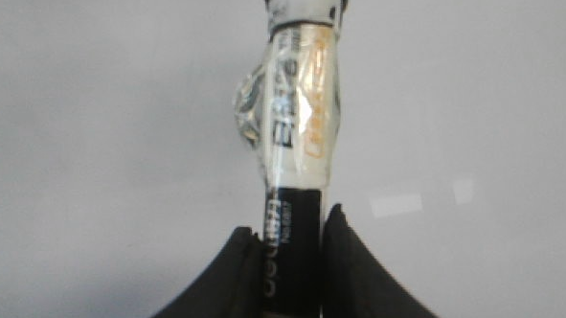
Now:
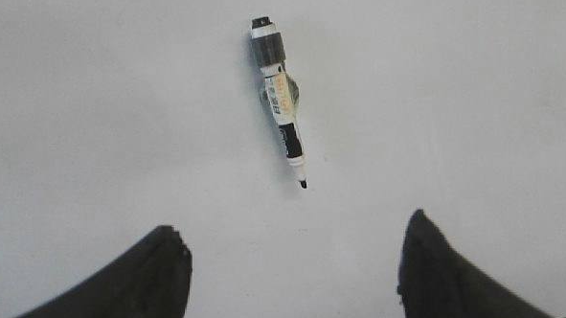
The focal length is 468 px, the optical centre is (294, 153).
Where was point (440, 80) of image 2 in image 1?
[489, 91]
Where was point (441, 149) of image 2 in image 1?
[480, 188]
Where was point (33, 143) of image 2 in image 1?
out of view
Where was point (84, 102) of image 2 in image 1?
out of view
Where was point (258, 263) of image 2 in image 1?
out of view
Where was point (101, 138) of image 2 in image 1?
out of view
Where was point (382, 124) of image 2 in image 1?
[398, 154]
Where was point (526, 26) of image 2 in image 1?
out of view
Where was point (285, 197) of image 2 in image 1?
hidden
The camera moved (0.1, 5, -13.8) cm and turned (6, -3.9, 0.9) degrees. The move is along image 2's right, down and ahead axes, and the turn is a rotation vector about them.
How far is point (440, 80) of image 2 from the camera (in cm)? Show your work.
Match in image 1: (489, 91)
Lens distortion: small
Without the rotation = (489, 91) rotated by (-6, 3.9, -0.9) degrees = (525, 136)
Parallax in x = 525 − 440 = 85 px
Pixels from centre = 525 − 294 = 231 px
Depth = (focal length × move right − pixels from centre × move ahead) ÷ parallax = (468 × 0.1 − 231 × (-13.8)) ÷ 85 = (46.8 − (-3187.8)) ÷ 85 = 3234.6 ÷ 85 = 38.1 cm
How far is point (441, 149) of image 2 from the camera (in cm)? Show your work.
Match in image 1: (480, 188)
Lens distortion: small
Without the rotation = (480, 188) rotated by (-6, 3.9, -0.9) degrees = (522, 236)
Parallax in y = 236 − 149 = 87 px
Pixels from centre = 236 − 153 = 83 px
Depth = (focal length × move down − pixels from centre × move ahead) ÷ parallax = (468 × 5 − 83 × (-13.8)) ÷ 87 = (2340 − (-1145.4)) ÷ 87 = 3485.4 ÷ 87 = 40.1 cm
